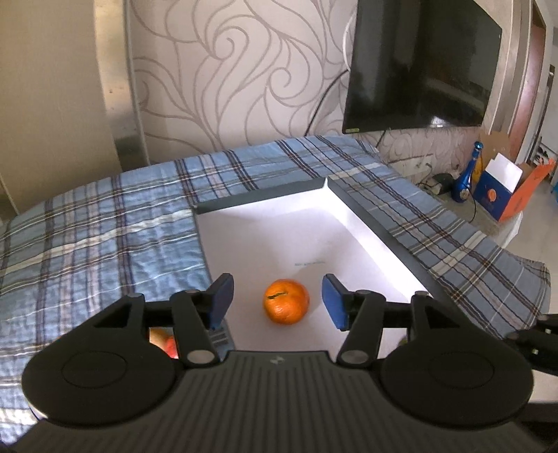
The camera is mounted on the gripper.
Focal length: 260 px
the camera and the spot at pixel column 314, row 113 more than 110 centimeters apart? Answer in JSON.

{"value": false}

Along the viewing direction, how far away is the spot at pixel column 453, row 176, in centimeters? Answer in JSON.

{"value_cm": 108.0}

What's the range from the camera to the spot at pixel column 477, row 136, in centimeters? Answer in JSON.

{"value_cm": 110.5}

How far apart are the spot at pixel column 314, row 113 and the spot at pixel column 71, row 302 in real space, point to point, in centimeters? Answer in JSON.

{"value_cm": 63.1}

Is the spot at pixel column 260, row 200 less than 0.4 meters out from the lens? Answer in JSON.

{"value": true}

